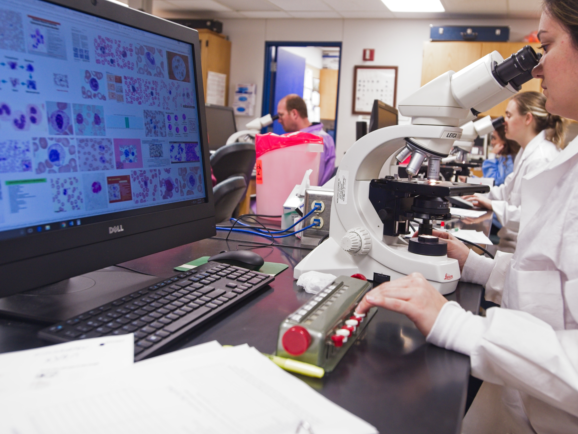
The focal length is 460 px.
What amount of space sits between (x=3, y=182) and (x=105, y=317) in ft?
0.67

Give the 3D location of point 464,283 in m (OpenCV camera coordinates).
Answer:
(0.39, 0.15, 1.01)

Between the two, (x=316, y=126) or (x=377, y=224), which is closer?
(x=377, y=224)

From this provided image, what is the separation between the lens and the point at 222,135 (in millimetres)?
3615

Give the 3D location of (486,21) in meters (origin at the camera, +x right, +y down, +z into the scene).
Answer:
(2.11, -2.09, 4.78)

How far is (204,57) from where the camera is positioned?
18.8 ft

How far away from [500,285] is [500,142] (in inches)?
115

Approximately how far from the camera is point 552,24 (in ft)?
2.66

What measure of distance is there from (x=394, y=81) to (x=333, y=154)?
2.18 m

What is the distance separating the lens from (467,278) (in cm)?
101

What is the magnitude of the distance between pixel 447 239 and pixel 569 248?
1.40 feet

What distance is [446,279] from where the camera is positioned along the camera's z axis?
0.87 meters

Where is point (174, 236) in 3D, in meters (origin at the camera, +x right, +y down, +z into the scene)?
(-0.20, 0.04, 0.86)

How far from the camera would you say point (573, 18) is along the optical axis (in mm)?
759

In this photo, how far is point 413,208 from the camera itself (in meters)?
0.95

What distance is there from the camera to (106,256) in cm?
72

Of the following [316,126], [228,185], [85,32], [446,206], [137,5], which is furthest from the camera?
[137,5]

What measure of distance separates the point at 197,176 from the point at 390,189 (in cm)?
41

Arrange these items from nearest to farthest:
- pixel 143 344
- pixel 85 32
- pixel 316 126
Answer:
pixel 143 344
pixel 85 32
pixel 316 126

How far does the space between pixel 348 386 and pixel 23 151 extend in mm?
485

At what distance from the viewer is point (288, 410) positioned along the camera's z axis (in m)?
0.45

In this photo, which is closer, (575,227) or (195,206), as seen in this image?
(575,227)

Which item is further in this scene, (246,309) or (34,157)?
(246,309)
